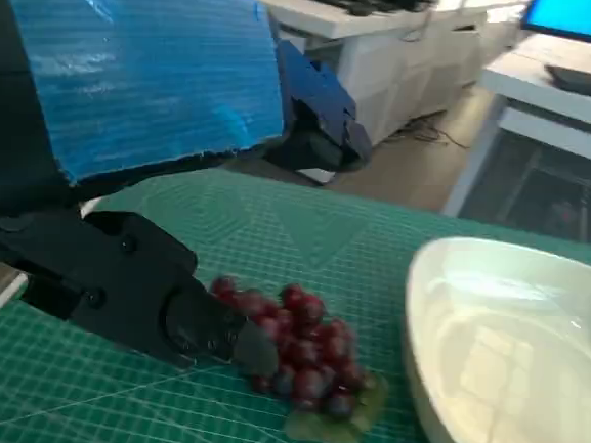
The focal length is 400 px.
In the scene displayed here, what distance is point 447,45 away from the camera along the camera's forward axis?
2.722m

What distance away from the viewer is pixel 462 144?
287.0 cm

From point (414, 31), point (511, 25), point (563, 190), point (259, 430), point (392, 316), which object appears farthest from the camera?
point (511, 25)

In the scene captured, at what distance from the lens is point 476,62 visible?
3.656 metres

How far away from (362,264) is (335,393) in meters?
0.164

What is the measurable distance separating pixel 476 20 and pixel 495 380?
11.740ft

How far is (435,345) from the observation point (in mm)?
324

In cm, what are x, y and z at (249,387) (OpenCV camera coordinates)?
(-3.1, 11.1, 26.7)

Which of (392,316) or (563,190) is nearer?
(392,316)

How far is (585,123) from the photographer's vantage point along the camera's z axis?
1.102m

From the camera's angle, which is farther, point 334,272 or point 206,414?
point 334,272

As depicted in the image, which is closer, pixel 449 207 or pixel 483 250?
pixel 483 250

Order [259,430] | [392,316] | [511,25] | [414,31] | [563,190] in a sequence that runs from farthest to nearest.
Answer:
[511,25]
[414,31]
[563,190]
[392,316]
[259,430]

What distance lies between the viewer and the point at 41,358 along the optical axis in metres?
0.258

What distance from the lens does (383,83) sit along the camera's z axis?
205.9 centimetres

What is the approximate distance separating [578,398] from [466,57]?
3502 mm

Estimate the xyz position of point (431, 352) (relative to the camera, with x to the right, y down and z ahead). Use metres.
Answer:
(0.107, 0.103, 0.317)

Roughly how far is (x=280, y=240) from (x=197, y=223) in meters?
0.085

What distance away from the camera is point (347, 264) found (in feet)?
1.280

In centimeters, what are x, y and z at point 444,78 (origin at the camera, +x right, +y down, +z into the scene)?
(111.0, -107.2, 300.5)

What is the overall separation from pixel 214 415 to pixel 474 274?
0.830 feet

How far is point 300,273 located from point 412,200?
5.960ft

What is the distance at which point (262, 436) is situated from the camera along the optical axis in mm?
244
